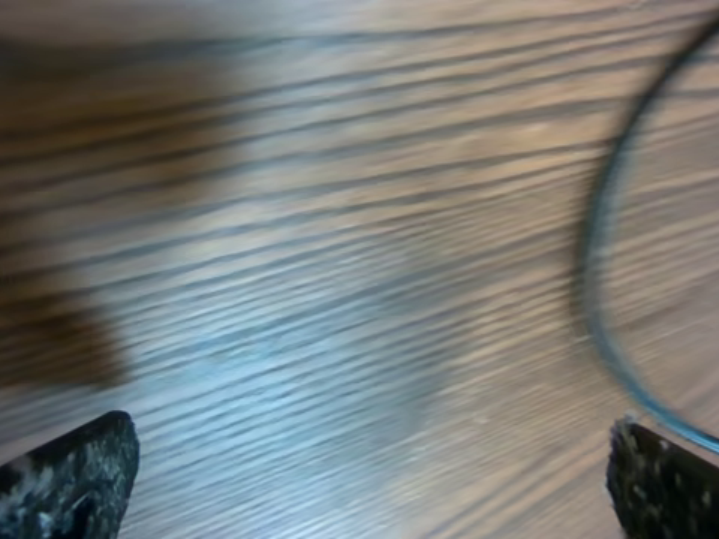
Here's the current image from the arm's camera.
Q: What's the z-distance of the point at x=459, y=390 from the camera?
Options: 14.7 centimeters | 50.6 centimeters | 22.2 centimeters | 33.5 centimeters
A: 14.7 centimeters
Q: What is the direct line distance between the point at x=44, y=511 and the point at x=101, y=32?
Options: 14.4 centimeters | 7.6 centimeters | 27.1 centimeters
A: 7.6 centimeters
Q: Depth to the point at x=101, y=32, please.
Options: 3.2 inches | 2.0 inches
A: 3.2 inches
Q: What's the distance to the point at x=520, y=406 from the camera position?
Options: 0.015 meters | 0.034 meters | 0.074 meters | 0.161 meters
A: 0.161 meters
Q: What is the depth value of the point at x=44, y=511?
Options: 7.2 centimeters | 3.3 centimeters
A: 7.2 centimeters
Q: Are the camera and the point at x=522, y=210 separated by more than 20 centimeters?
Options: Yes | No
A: No
